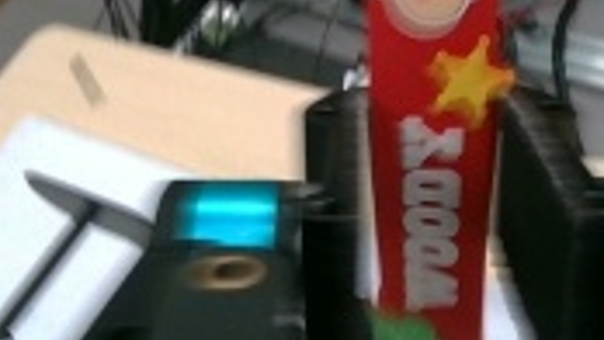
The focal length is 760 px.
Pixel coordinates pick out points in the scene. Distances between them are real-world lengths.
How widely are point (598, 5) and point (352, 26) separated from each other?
17.41 inches

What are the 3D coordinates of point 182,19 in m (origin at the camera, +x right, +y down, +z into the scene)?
(-0.237, -0.304, 1.515)

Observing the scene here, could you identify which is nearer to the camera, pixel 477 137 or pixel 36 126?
pixel 477 137

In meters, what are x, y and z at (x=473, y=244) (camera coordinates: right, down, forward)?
(0.027, 0.012, 0.116)

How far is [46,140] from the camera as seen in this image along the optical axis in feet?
1.762

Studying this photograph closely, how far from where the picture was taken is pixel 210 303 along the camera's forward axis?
0.230ft

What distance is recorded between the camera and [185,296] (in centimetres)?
7.1

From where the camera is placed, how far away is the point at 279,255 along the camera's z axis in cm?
7.7

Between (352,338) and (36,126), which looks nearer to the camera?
(352,338)

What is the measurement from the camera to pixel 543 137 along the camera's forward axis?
0.301 feet

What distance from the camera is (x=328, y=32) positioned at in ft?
4.635

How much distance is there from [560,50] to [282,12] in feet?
1.920

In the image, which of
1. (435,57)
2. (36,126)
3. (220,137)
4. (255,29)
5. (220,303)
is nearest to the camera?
(220,303)

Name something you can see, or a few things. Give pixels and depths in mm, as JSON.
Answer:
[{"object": "red strap keychain", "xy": [428, 140], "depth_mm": 109}]

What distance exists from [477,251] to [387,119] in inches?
1.05

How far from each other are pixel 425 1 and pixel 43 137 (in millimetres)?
484

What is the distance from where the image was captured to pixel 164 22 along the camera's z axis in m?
1.361

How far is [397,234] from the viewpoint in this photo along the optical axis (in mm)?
118
